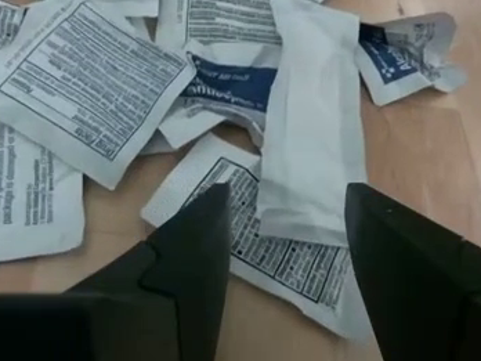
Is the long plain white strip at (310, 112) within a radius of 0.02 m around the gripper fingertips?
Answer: No
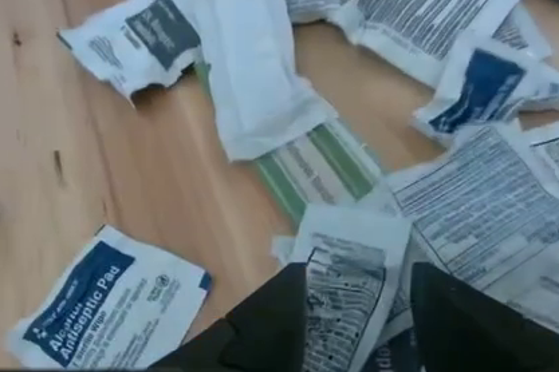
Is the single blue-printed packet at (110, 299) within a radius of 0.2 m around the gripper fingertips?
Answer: Yes
